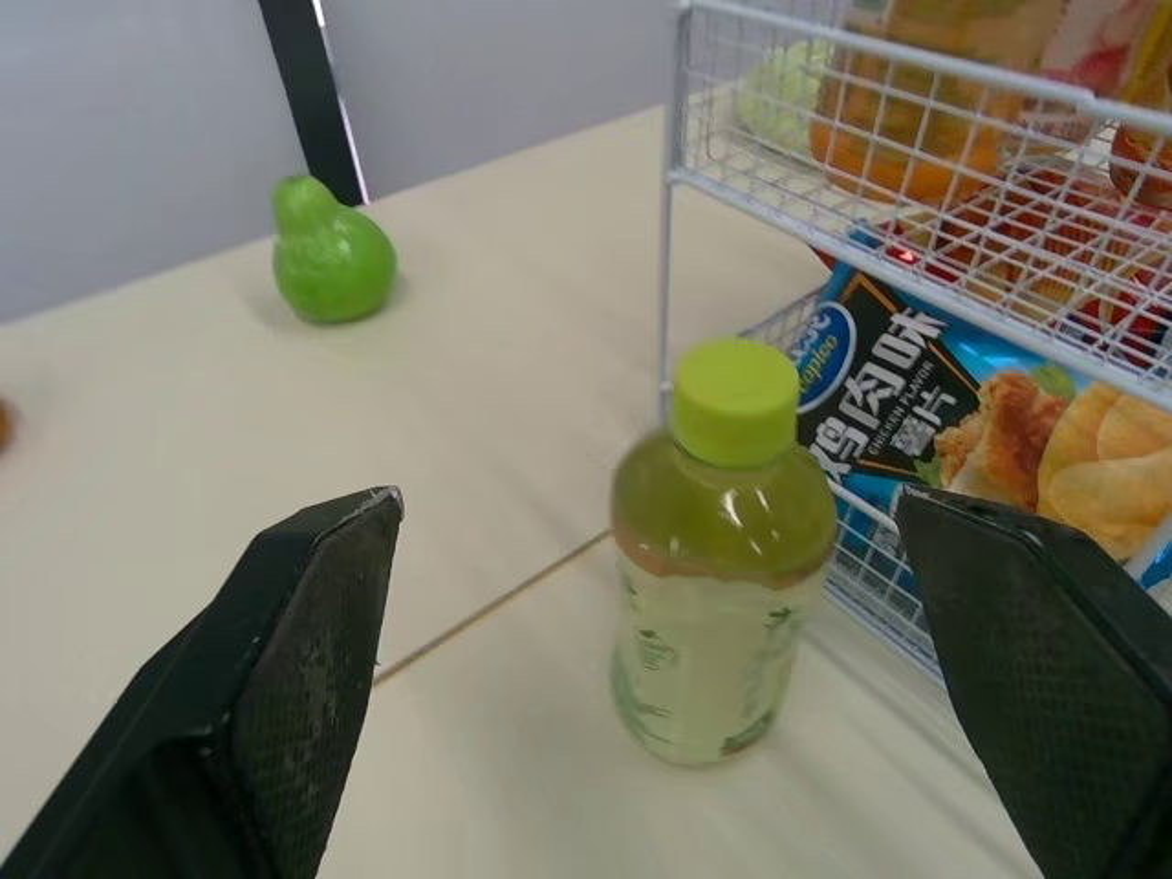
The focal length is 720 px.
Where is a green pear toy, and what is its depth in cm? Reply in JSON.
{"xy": [336, 260], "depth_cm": 43.5}
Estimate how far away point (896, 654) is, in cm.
27.9
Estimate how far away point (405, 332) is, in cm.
45.3
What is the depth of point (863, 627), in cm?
28.9
